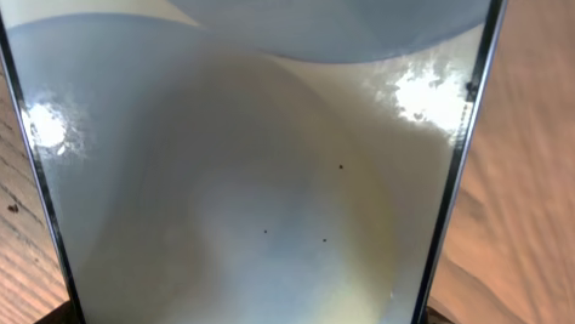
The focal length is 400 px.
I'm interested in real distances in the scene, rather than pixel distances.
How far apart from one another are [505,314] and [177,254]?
155mm

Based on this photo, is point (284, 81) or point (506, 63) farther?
point (506, 63)

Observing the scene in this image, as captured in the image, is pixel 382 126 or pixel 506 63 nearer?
pixel 382 126

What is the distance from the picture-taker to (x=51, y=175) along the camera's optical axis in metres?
0.07

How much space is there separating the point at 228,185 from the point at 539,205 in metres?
0.12

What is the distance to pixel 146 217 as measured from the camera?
0.227 ft

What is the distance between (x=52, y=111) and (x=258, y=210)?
0.124ft

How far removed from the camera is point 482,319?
168mm

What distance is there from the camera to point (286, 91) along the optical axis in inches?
2.44

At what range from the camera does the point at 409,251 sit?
0.07 meters

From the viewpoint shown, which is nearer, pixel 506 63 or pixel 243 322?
pixel 243 322

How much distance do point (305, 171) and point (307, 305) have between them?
0.03 m

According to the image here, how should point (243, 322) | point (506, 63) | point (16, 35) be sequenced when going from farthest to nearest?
point (506, 63) > point (243, 322) > point (16, 35)

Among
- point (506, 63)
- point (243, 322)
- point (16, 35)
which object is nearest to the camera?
point (16, 35)

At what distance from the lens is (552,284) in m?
0.16

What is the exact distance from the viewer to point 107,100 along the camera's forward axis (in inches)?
2.40

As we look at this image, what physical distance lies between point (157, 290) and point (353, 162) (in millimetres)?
46

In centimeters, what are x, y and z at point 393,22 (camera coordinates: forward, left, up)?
(5.9, -1.5, 2.0)

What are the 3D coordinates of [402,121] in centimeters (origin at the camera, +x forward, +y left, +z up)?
(6.5, -1.8, 0.6)

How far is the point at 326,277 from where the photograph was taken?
76mm

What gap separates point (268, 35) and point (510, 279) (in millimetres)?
150

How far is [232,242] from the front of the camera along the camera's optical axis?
0.236 ft

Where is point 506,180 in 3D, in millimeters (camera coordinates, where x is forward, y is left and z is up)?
(136, -73, -6)
